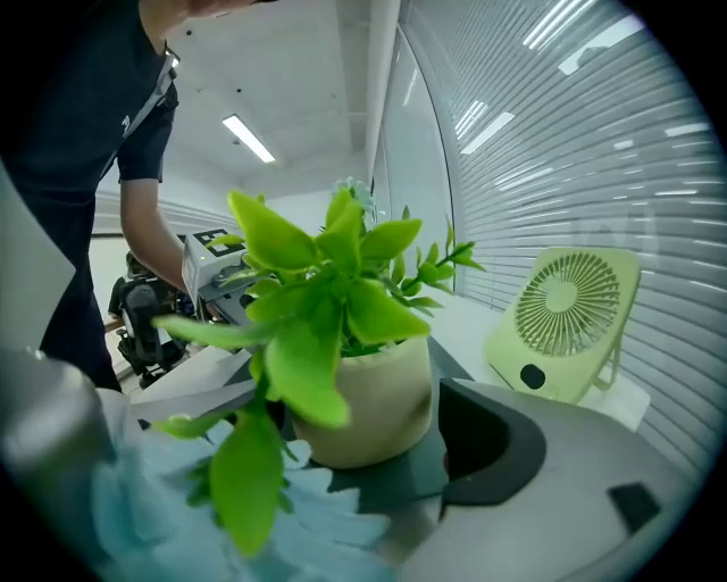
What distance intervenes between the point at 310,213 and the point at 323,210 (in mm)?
235

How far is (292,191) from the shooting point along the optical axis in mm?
2780

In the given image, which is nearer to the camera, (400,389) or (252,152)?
(400,389)

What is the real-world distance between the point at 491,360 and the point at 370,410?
0.548ft

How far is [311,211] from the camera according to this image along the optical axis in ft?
9.36

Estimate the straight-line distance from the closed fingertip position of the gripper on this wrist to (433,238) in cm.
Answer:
69.1

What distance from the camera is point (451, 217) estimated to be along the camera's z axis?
0.49m

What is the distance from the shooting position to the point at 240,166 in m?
2.24

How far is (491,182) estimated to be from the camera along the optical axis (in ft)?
0.99

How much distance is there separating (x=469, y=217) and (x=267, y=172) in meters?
3.82

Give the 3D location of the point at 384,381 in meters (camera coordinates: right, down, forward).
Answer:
(0.009, 0.040, 0.072)

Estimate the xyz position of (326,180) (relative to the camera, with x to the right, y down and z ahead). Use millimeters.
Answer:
(-692, -2049, 2748)

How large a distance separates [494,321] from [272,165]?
396.8cm

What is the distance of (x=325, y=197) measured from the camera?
9.205 feet

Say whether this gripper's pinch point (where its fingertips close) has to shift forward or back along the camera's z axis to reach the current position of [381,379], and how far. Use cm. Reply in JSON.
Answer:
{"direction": "back", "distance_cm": 3.5}

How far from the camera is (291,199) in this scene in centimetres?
280.7

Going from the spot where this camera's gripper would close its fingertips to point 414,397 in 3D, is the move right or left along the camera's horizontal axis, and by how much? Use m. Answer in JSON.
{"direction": "right", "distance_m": 0.032}

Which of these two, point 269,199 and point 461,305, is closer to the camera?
point 461,305

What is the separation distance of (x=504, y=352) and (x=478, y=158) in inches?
17.77

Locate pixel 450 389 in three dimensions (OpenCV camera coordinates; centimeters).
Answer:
(4.4, 4.9, 7.5)

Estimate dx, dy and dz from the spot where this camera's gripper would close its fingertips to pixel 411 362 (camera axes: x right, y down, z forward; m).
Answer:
(0.030, -0.019, -0.029)

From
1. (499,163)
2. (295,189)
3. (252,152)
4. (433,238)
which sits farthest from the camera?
(295,189)

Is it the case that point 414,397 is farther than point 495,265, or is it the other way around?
point 495,265

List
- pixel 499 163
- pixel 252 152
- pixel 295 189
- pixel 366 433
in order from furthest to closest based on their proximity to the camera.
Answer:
pixel 295 189
pixel 252 152
pixel 499 163
pixel 366 433

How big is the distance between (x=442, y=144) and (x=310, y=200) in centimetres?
294.9

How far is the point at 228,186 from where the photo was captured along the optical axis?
2.42 metres

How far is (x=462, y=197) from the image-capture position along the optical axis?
422 mm
